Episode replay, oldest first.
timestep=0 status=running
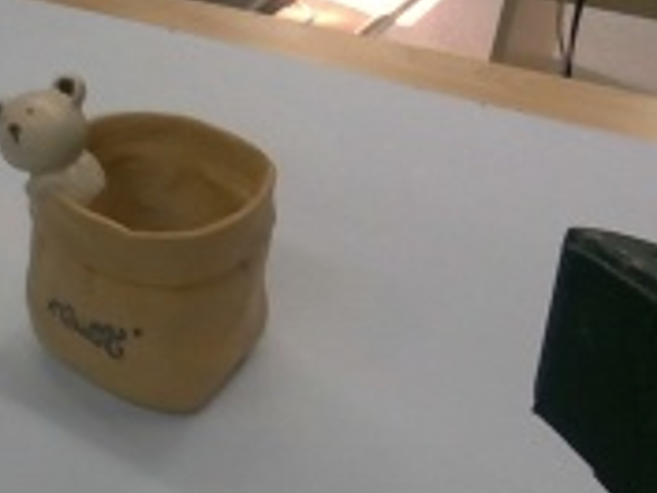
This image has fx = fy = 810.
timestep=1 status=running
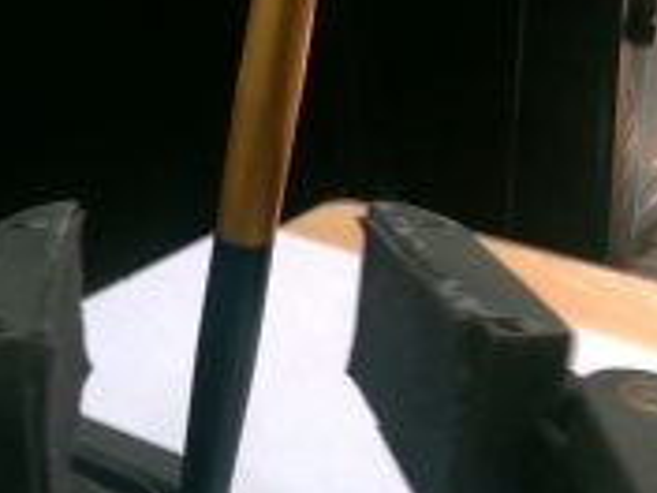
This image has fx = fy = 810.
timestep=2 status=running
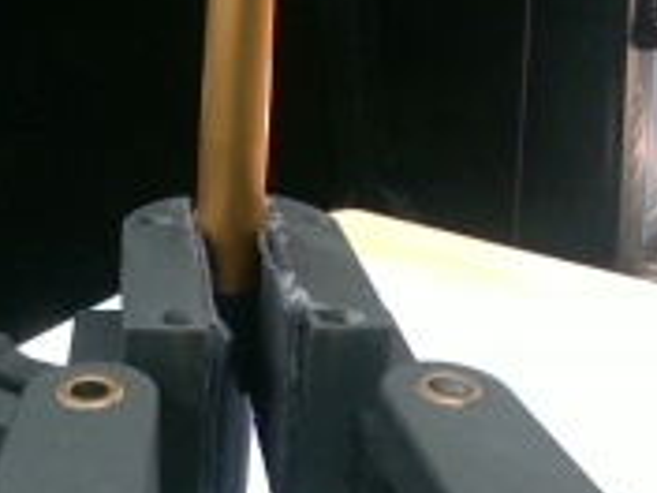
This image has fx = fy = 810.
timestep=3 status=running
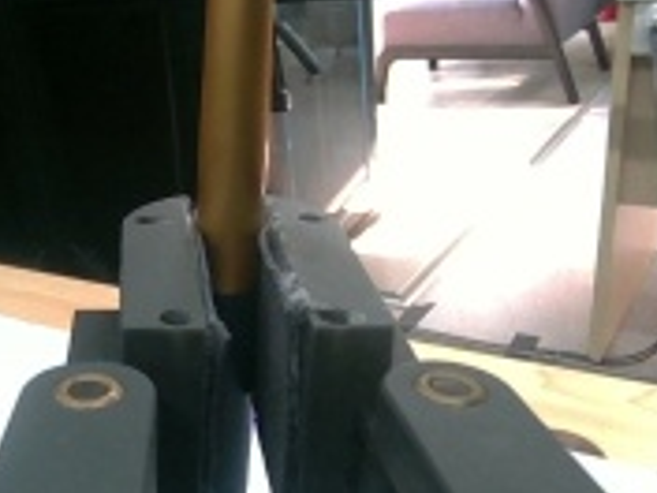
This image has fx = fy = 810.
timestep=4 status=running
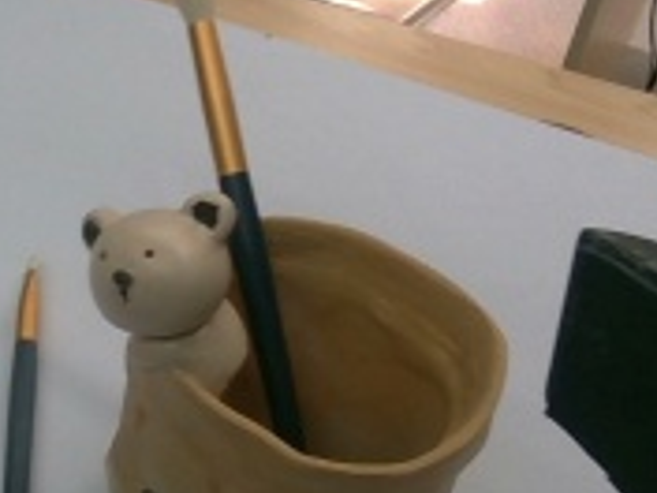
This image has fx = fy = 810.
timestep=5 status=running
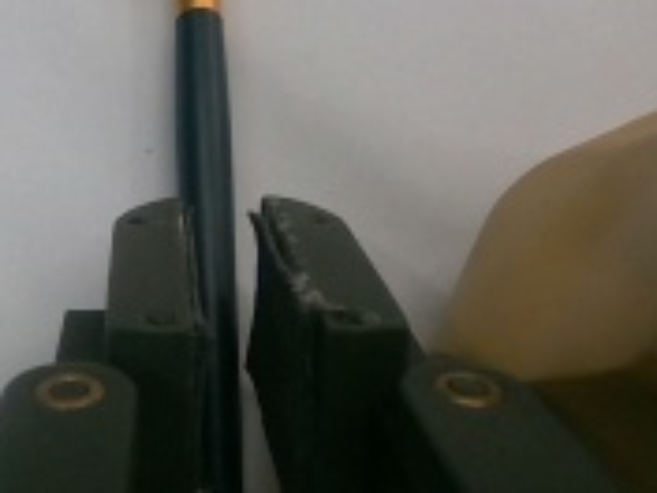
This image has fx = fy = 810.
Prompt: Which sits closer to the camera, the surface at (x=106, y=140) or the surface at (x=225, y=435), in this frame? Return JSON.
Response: {"estimate": "surface at (x=225, y=435)"}

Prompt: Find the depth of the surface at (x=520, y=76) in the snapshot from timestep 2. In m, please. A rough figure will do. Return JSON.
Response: {"estimate_m": 1.45}

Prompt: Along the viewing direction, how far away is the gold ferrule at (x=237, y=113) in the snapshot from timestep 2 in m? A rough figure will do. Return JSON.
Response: {"estimate_m": 0.10}

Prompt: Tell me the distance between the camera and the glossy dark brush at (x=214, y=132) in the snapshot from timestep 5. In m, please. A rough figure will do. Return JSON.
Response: {"estimate_m": 0.11}

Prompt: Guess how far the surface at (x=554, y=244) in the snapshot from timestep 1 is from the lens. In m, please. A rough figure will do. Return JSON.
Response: {"estimate_m": 1.67}

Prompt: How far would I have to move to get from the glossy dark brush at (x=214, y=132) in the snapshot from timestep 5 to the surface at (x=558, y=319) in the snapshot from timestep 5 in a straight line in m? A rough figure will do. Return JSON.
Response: {"estimate_m": 0.05}

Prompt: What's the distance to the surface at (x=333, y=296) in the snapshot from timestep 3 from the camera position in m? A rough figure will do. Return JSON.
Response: {"estimate_m": 0.09}

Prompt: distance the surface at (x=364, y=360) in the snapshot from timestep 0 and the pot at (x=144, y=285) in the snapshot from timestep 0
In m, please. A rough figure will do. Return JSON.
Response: {"estimate_m": 0.10}

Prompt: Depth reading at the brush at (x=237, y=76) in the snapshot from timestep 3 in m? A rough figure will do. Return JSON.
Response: {"estimate_m": 0.10}

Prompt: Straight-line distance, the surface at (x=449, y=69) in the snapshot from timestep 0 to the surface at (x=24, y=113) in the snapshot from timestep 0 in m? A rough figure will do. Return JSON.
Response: {"estimate_m": 0.37}

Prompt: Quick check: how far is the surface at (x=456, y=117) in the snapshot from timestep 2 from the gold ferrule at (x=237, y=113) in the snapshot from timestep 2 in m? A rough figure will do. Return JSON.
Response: {"estimate_m": 1.49}

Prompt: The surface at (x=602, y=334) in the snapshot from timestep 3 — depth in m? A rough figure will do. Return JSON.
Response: {"estimate_m": 1.67}

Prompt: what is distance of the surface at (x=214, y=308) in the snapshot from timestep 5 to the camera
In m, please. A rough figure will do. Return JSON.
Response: {"estimate_m": 0.10}

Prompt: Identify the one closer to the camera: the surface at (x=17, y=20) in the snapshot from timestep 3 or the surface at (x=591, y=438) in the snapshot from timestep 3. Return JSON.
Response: {"estimate": "surface at (x=591, y=438) in the snapshot from timestep 3"}

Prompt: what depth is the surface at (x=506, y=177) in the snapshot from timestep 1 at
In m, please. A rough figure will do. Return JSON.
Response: {"estimate_m": 1.55}

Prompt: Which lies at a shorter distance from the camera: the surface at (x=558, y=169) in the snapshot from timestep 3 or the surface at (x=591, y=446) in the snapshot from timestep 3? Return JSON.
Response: {"estimate": "surface at (x=591, y=446) in the snapshot from timestep 3"}

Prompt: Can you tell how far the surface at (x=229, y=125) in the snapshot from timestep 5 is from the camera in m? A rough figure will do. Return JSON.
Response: {"estimate_m": 0.12}

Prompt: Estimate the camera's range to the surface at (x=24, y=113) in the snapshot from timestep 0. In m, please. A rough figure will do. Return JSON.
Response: {"estimate_m": 0.23}

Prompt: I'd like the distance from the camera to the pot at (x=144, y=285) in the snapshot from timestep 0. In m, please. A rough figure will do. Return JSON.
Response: {"estimate_m": 0.24}

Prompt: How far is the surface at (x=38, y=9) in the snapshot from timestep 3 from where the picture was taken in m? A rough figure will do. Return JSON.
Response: {"estimate_m": 1.46}

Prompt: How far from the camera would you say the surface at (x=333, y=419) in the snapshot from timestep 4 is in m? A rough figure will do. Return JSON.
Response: {"estimate_m": 0.22}

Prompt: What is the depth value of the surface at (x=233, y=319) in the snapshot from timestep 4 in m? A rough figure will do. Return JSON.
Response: {"estimate_m": 0.16}

